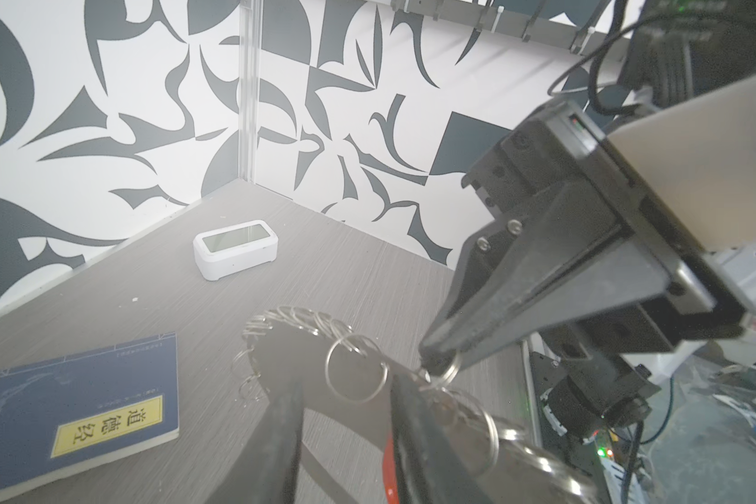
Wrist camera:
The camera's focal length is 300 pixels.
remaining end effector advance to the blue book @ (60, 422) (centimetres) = 13.4
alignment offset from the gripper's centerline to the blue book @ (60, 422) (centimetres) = 29.1 to the left / 22.5 down
